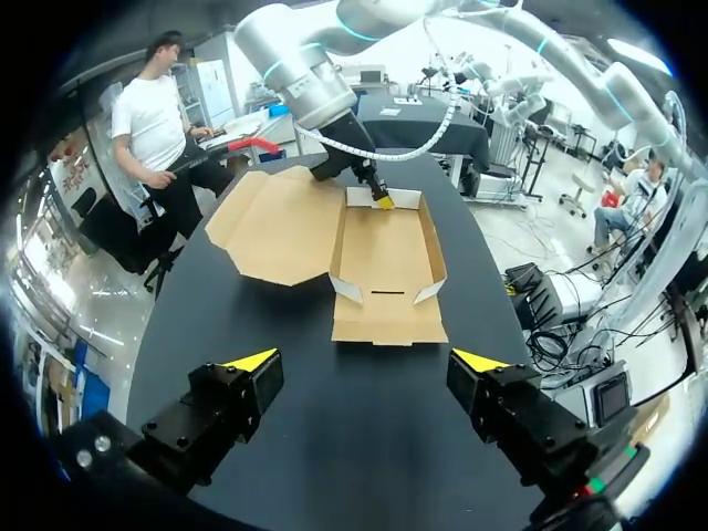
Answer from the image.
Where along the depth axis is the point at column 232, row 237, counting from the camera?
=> 28.2cm.
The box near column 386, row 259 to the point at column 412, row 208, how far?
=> 14.2cm.
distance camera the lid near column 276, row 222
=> 30.8cm.
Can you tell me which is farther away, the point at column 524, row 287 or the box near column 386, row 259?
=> The point at column 524, row 287.
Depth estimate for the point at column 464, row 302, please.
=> 33.1cm.
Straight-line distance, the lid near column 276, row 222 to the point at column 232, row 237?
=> 6.6cm.
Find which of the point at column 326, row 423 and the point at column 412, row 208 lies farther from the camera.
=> The point at column 412, row 208.
